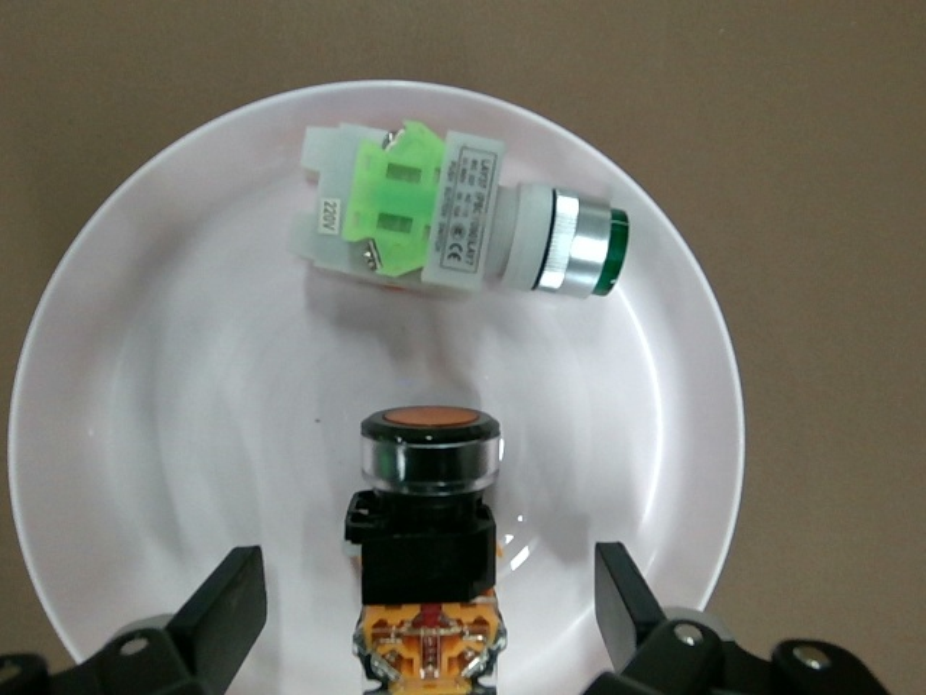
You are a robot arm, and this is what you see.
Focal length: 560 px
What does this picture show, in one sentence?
It shows two electrical push-button switches over a pale round plate, with a black two-fingered gripper at the bottom edge.

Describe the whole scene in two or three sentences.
A round, pale plate sits on a plain brown surface, seen from above. On it lies a push-button switch with a green cap and a bright green and translucent body, and below that is another push-button switch with an orange top, a black collar and an orange body. Two black gripper fingers reach in from the bottom corners.

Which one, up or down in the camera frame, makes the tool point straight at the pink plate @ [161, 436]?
Up

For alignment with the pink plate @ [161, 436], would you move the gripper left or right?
Left

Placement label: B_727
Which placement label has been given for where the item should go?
B_727

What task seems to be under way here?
A gripper seems to be picking up or placing push-button switches on a plate.

